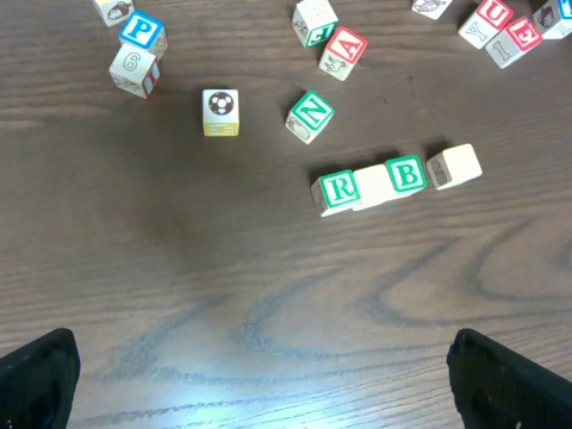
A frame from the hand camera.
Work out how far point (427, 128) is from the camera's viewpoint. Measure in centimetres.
38.4 cm
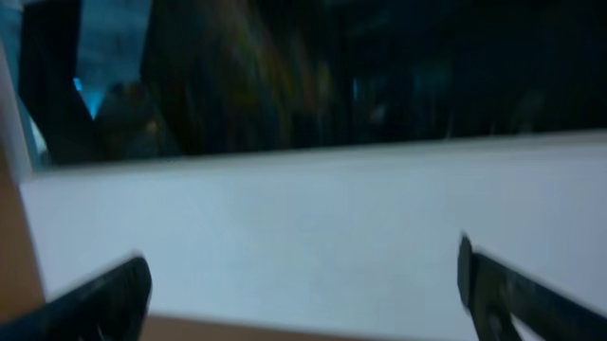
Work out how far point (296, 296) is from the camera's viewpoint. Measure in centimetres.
65.8 cm
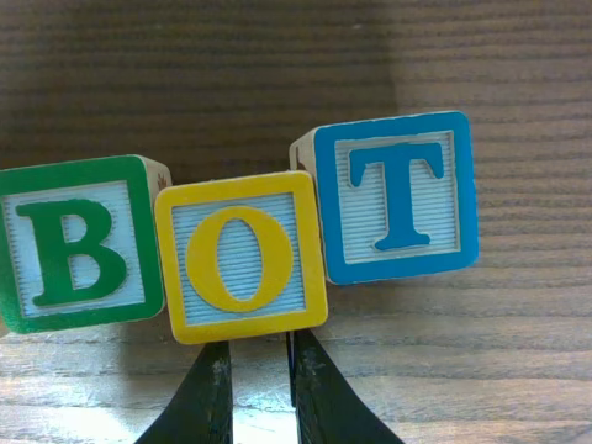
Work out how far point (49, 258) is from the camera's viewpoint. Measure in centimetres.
6.7 cm
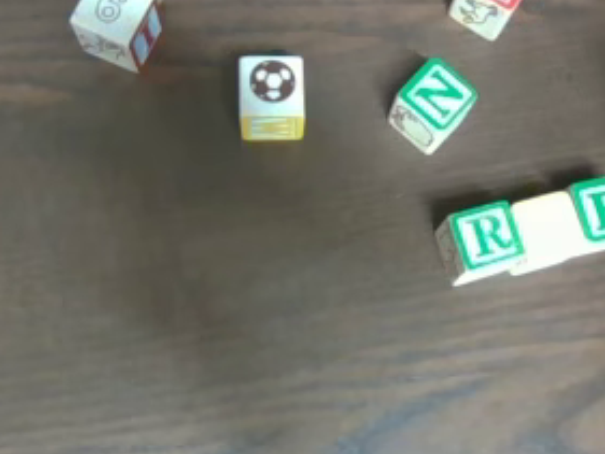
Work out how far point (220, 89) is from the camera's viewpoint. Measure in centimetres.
36.4 cm
